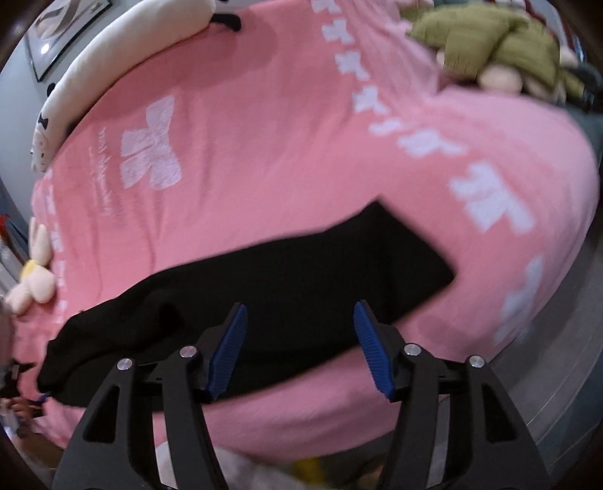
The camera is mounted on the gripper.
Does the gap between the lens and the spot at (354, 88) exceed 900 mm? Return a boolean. False
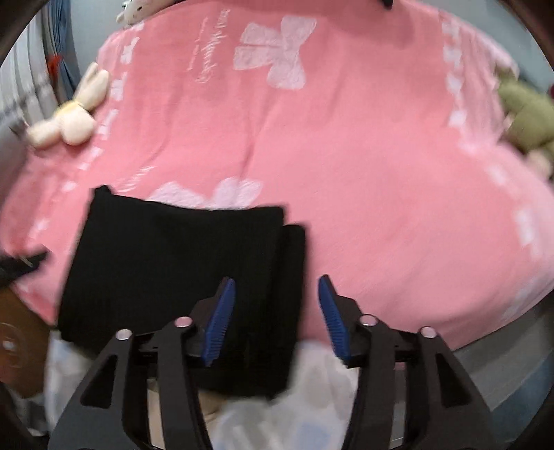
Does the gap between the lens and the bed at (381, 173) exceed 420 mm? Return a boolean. False
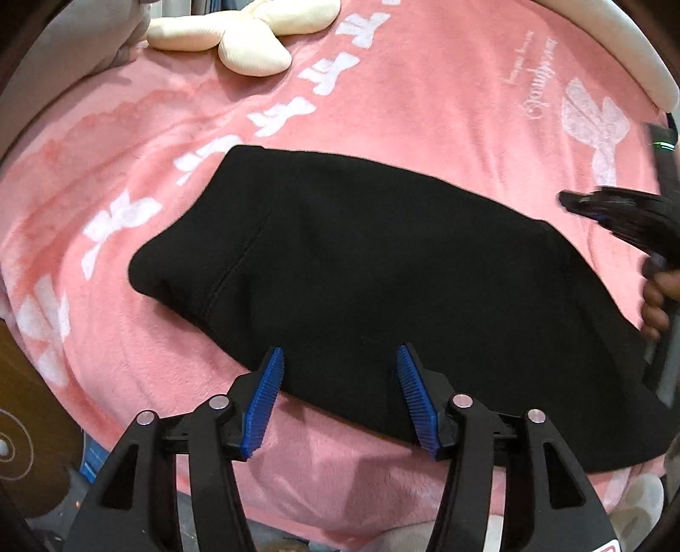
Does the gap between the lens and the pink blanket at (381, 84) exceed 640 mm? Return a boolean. False
